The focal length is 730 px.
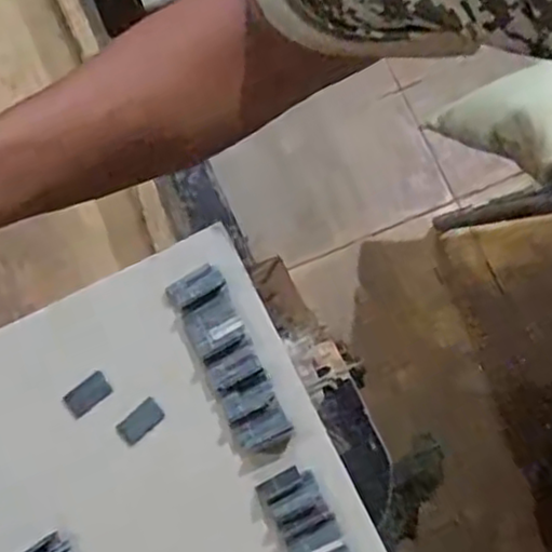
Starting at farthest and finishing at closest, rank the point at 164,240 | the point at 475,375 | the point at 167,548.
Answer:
1. the point at 475,375
2. the point at 164,240
3. the point at 167,548

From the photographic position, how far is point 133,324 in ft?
1.091

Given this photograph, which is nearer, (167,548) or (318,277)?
(167,548)

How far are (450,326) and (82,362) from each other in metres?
0.803

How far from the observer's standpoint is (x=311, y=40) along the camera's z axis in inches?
14.82

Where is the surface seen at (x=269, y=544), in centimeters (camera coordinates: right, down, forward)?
(-0.3, 11.3, 31.3)

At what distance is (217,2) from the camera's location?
15.27 inches

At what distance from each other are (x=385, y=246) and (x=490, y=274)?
0.536 feet

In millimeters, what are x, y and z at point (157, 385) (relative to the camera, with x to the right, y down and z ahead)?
(-53, 48, 329)

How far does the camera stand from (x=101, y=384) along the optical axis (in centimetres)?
32.9

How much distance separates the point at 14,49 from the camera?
0.831 m

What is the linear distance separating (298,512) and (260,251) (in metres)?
0.752

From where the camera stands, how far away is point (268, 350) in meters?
0.327

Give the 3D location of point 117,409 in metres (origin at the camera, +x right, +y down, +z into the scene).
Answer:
(-0.069, 0.059, 0.326)

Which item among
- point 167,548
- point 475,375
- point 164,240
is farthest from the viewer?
point 475,375

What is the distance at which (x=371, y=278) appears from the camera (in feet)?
3.500

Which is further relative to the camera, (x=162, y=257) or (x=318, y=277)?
(x=318, y=277)

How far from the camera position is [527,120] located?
63.9 cm

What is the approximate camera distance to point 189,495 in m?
0.320

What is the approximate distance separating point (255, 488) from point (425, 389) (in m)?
0.745

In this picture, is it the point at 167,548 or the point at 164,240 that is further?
the point at 164,240

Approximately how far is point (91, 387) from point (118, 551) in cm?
7.0

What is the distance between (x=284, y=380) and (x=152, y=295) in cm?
7.1
